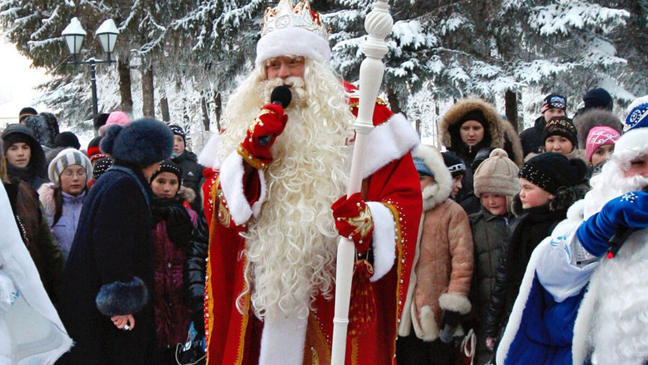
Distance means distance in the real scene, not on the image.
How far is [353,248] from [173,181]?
3012 millimetres

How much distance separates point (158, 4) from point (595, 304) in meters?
19.6

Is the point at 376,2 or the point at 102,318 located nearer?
the point at 376,2

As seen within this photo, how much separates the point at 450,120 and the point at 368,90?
4174 millimetres

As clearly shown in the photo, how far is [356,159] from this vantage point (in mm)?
2900

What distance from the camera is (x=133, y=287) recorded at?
4.72m

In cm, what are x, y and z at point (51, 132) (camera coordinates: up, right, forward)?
(63, -343, 996)

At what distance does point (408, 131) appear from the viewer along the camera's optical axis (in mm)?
3466

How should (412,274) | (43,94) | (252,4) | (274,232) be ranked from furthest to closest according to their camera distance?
(43,94) → (252,4) → (412,274) → (274,232)

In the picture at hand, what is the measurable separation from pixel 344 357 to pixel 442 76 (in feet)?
44.5

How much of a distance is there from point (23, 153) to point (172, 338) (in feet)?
6.25

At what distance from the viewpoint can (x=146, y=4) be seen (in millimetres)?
20868

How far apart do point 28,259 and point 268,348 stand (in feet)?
4.15

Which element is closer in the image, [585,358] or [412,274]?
[585,358]

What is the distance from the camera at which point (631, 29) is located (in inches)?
622

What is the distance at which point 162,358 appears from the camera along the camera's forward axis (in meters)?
5.64

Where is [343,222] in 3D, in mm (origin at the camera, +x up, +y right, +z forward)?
(-150, 71, 2950)

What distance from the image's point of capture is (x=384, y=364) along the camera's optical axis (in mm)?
3420

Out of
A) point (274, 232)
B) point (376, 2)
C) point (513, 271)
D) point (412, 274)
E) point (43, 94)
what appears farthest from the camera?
point (43, 94)

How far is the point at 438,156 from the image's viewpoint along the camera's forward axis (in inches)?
212

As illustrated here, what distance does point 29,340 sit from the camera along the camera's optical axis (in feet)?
12.3

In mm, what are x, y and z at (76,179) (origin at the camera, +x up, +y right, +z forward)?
(22, -1802, 5753)

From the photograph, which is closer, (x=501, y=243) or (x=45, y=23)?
(x=501, y=243)
